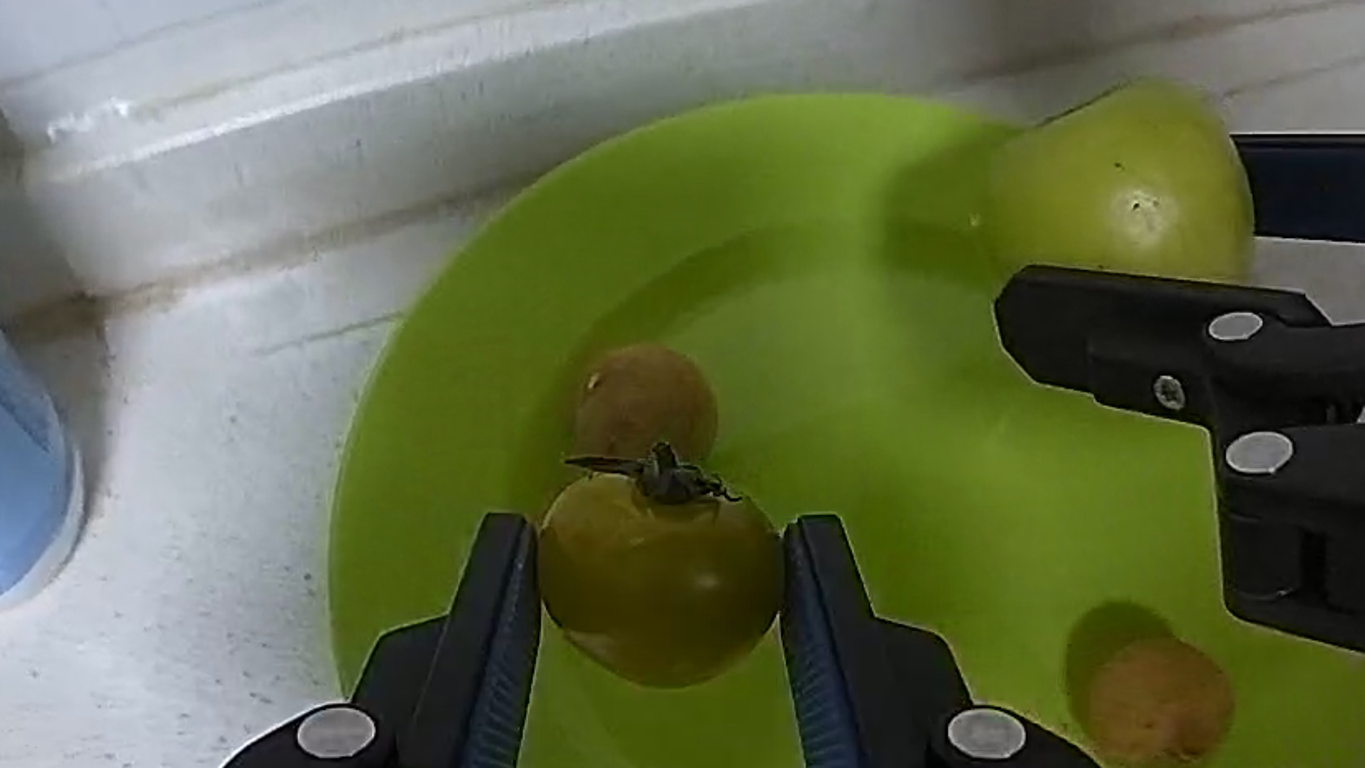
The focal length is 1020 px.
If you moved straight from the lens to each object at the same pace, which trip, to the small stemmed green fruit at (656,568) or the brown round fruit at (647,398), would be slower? The brown round fruit.
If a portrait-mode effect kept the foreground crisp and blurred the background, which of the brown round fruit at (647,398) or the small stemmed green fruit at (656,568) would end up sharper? The small stemmed green fruit.
